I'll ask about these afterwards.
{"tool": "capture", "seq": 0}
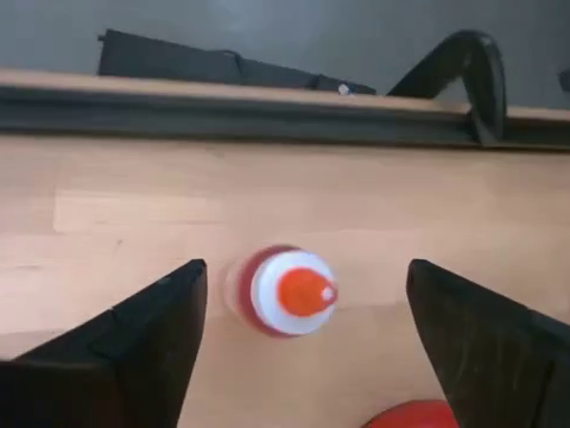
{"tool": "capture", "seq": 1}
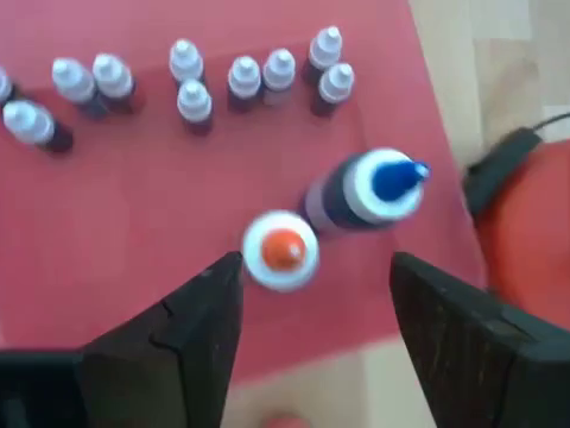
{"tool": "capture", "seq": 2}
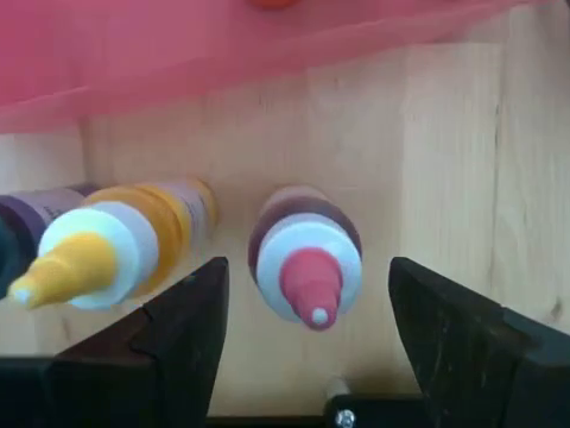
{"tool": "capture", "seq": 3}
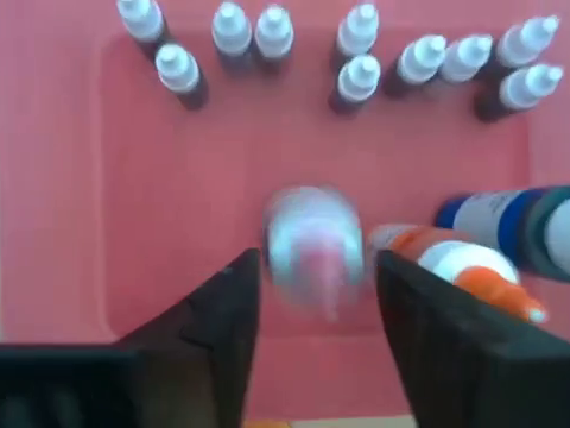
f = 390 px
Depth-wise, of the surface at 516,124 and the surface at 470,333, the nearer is the surface at 470,333.
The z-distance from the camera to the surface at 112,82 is 200 mm.
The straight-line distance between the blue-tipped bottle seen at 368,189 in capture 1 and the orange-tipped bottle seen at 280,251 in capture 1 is 41 mm.
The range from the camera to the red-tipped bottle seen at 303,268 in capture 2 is 86 mm.
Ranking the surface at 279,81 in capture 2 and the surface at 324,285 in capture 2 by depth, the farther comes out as the surface at 279,81 in capture 2.
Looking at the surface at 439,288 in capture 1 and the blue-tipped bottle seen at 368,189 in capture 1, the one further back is the blue-tipped bottle seen at 368,189 in capture 1.
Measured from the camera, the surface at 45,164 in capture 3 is 196 mm away.
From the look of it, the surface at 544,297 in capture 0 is 264 mm from the camera.
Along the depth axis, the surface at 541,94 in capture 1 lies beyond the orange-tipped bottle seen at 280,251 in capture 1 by 138 mm.
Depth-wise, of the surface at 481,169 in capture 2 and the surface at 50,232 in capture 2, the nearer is the surface at 50,232 in capture 2.
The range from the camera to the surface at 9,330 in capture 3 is 196 mm.
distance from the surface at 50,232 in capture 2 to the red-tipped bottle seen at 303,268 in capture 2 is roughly 63 mm
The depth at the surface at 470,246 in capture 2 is 193 mm.
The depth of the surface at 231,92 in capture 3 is 203 mm.
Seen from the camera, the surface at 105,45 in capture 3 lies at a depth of 199 mm.
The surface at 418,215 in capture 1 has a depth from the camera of 249 mm.
